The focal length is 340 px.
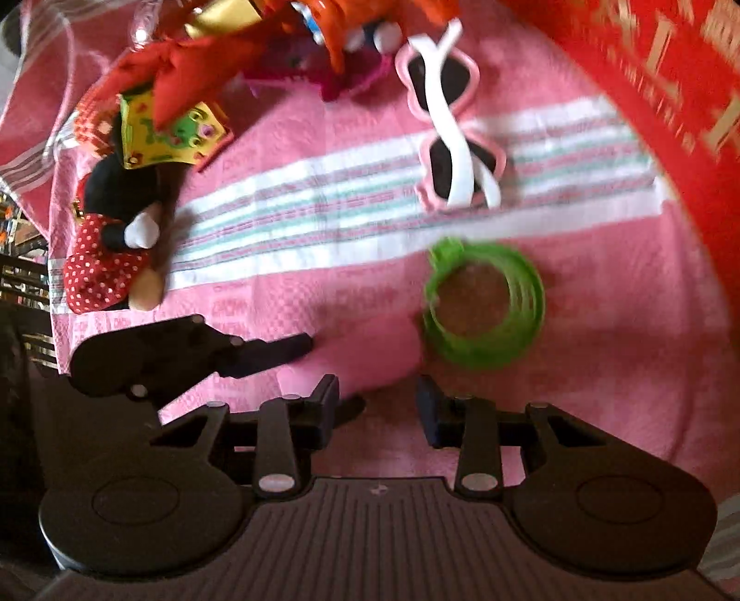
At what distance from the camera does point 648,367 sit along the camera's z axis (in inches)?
5.41

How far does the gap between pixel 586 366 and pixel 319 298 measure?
0.163 metres

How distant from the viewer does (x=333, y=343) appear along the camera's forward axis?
19.9 centimetres

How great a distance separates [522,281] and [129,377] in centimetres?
20.5

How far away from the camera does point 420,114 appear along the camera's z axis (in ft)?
0.660

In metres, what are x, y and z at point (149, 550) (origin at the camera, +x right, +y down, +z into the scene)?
(-0.035, 0.037, 0.033)

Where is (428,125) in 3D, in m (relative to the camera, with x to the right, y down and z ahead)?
(0.031, -0.115, 0.202)

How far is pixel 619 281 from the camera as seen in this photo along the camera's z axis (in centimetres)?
14.9

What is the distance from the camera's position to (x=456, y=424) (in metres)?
0.091

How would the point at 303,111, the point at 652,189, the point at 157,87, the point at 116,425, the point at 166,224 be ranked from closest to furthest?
the point at 116,425
the point at 652,189
the point at 157,87
the point at 303,111
the point at 166,224

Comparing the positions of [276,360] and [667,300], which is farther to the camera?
[276,360]

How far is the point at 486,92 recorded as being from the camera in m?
0.188

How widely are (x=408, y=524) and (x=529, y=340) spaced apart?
137 millimetres

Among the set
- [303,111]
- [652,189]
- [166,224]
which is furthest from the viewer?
[166,224]

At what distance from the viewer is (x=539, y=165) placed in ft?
0.564

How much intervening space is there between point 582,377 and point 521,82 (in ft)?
0.605

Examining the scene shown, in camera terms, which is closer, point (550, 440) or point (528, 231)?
point (550, 440)

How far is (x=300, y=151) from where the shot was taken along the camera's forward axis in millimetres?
238

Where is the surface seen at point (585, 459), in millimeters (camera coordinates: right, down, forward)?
(43, 33, 58)

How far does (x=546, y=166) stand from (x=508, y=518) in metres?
0.183

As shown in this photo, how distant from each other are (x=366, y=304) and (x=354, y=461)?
9.8 cm

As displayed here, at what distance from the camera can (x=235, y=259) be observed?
0.252m

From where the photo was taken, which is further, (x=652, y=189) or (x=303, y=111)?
(x=303, y=111)
